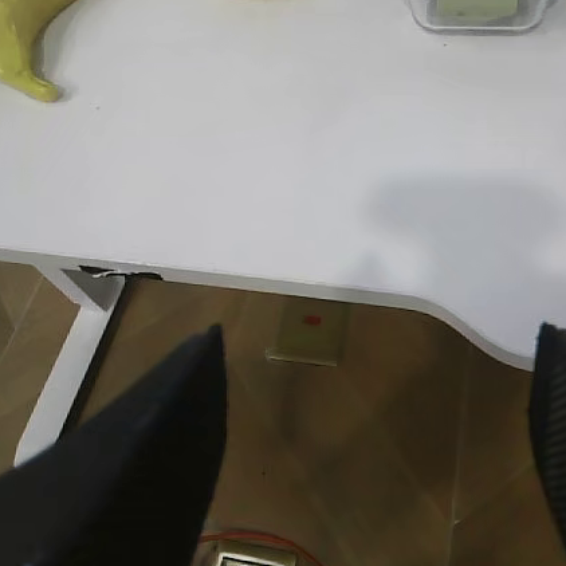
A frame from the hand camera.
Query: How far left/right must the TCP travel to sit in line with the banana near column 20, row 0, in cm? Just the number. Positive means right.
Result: -22.9
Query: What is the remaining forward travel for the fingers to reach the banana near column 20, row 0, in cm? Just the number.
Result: 37.4
